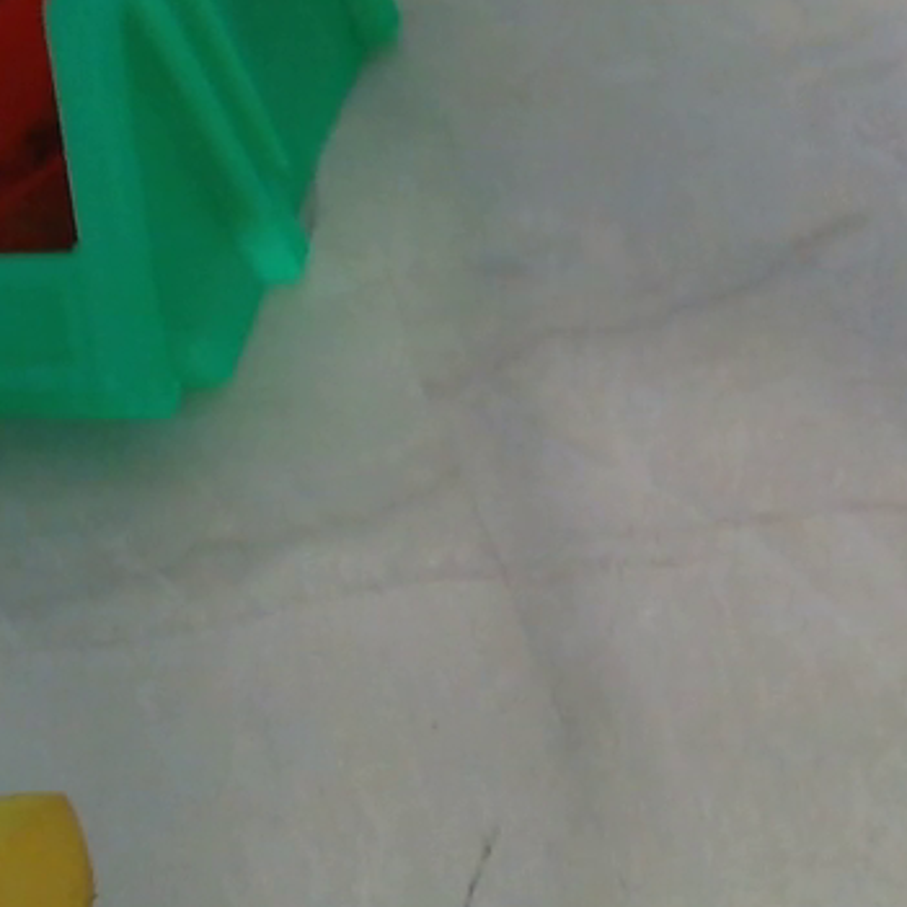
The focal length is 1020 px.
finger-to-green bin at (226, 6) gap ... 17.9 cm
